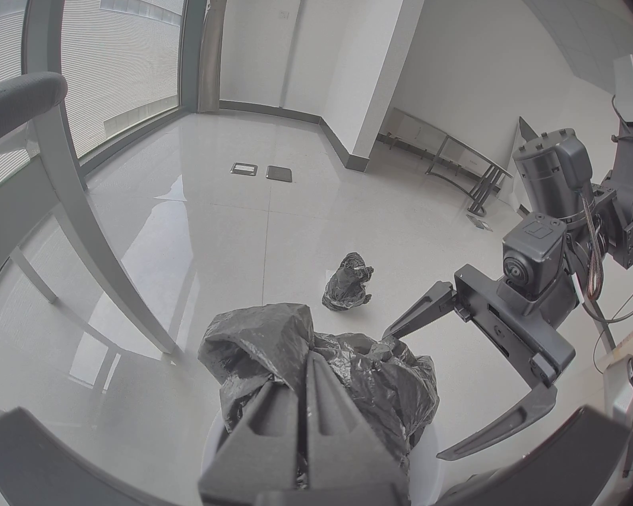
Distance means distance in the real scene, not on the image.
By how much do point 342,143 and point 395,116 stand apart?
115.7 cm

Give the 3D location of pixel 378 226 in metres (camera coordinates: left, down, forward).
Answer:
(-0.262, -0.112, 0.857)

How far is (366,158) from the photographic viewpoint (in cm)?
121.6

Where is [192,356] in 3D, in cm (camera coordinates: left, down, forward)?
(23.9, 20.7, 33.8)

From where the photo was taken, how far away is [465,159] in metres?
2.243

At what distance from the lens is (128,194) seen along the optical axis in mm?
574

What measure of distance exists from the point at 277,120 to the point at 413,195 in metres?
1.438

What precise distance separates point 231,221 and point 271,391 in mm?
638

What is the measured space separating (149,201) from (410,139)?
96.92 inches

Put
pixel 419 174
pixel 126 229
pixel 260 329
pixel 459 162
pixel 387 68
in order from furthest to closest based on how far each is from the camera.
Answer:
pixel 459 162
pixel 419 174
pixel 387 68
pixel 126 229
pixel 260 329

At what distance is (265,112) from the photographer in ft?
6.136

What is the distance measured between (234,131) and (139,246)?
1.189 m

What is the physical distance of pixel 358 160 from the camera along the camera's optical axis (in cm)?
121.9

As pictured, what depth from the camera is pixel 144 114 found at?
95.8 cm

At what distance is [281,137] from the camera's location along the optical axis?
138.3 centimetres

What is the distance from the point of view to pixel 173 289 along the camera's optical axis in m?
0.415

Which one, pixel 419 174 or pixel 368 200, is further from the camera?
pixel 419 174

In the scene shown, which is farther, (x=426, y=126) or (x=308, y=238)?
(x=426, y=126)

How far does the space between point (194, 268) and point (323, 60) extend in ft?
7.516

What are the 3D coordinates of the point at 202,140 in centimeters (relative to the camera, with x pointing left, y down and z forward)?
(69.6, -70.3, 105.0)

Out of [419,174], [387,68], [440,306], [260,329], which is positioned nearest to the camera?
[260,329]

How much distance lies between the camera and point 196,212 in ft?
2.009

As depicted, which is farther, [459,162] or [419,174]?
[459,162]
